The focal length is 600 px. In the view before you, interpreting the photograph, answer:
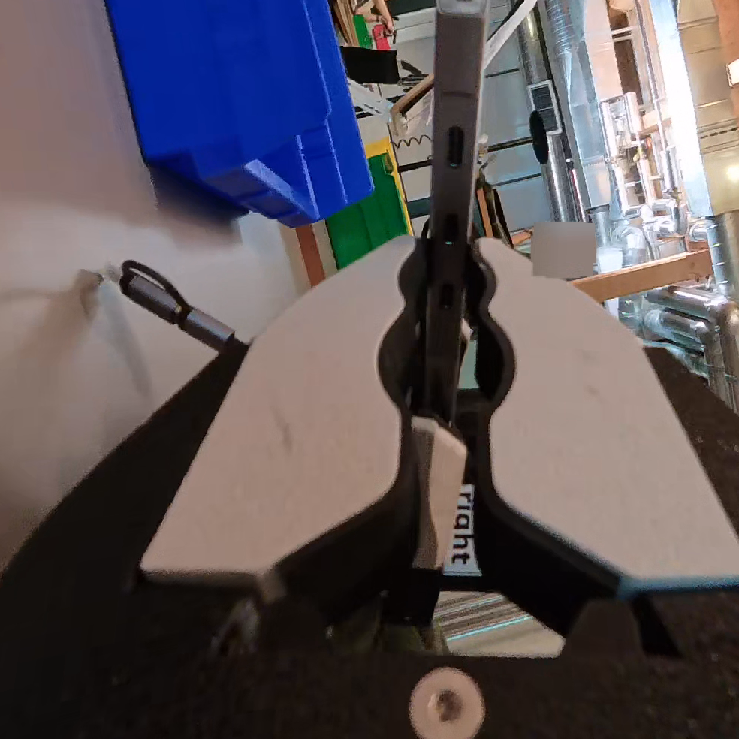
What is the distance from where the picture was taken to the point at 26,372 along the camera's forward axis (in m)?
0.211

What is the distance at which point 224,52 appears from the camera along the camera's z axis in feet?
1.001

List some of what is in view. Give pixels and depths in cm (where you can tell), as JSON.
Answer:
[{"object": "loose usb-c cable plug", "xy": [178, 306]}, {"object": "grey hub", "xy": [455, 104], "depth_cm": 10.2}]

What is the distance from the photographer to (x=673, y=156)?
148.39 inches

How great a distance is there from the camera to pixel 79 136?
0.885ft

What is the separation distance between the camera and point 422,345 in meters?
0.142

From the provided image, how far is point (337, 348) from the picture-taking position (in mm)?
95

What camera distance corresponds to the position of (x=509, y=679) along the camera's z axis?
54mm

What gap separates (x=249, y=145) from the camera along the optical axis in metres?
0.309
